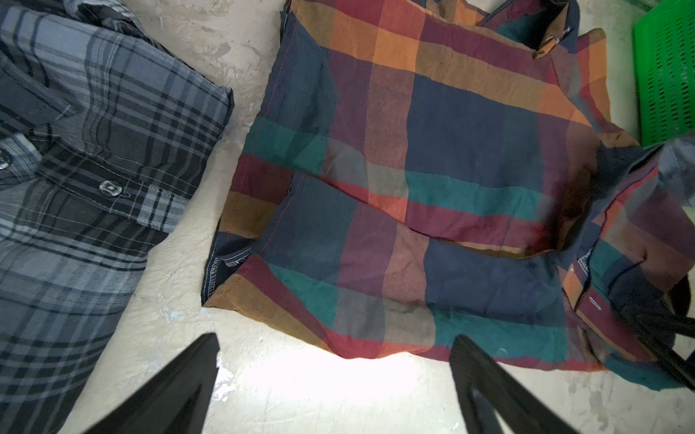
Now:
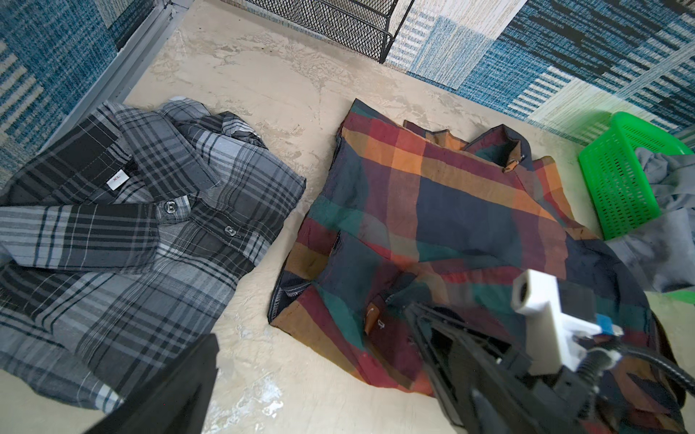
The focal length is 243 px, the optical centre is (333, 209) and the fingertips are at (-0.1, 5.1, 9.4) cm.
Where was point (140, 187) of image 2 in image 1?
out of view
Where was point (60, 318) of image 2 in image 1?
out of view
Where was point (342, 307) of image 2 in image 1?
[301, 275]
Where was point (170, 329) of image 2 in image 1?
[27, 350]
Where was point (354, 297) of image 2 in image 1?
[316, 261]
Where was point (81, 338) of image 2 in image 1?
out of view
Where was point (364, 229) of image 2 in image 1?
[330, 162]
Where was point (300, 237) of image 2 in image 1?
[237, 183]
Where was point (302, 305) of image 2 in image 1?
[246, 277]
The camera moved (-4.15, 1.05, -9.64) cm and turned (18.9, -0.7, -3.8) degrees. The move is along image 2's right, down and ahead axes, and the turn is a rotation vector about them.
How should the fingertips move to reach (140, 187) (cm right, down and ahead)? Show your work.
Match in image 1: out of view, so can't triangulate
Depth by eye ≈ 25.5 cm
Right of the camera ≈ -20.2 cm
Down from the camera ≈ -2.1 cm
Offset = (right, down, depth) - fingertips = (-20.2, -2.1, 25.5) - (-0.1, 5.1, 9.4) = (-20.1, -7.2, 16.1) cm
Is that point where the fingertips would close? no
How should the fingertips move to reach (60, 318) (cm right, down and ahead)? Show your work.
Match in image 1: out of view, so can't triangulate
Depth by eye ≈ 19.6 cm
Right of the camera ≈ -22.0 cm
Down from the camera ≈ 8.2 cm
Offset = (right, down, depth) - fingertips = (-22.0, 8.2, 19.6) - (-0.1, 5.1, 9.4) = (-21.9, 3.1, 10.2) cm
Is that point where the fingertips would close? no
